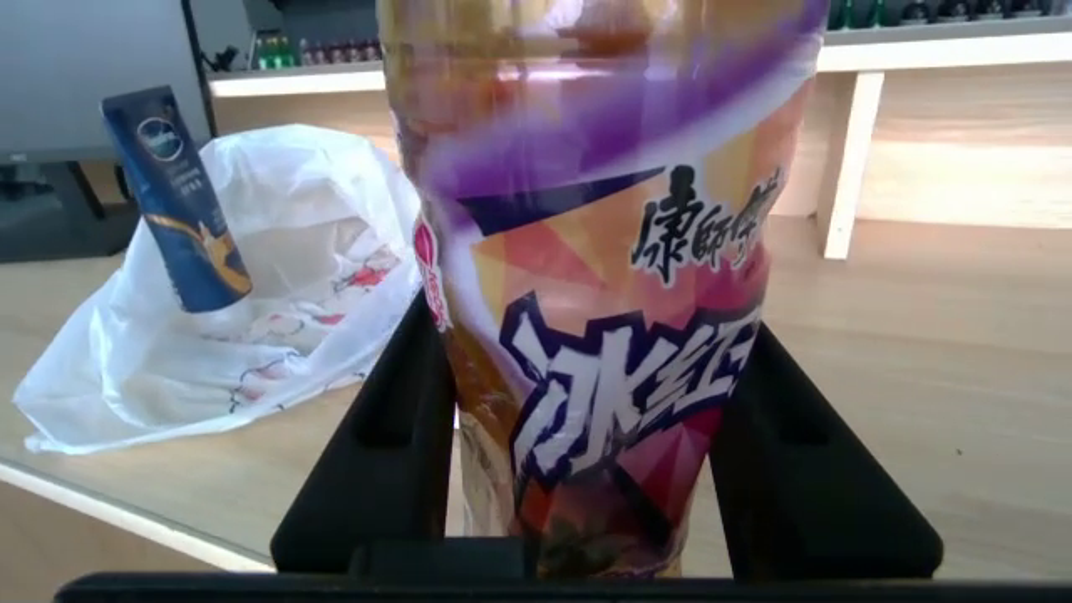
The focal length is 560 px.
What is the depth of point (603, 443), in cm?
8.2
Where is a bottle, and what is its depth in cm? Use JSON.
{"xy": [605, 287], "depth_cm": 7.0}
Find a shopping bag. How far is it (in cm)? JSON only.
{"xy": [220, 335], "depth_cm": 45.9}
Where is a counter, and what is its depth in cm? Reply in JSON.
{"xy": [938, 369], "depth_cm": 34.4}
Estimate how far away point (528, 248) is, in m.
0.069
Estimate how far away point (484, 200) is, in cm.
6.8
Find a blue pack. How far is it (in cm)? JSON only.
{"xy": [176, 200], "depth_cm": 41.0}
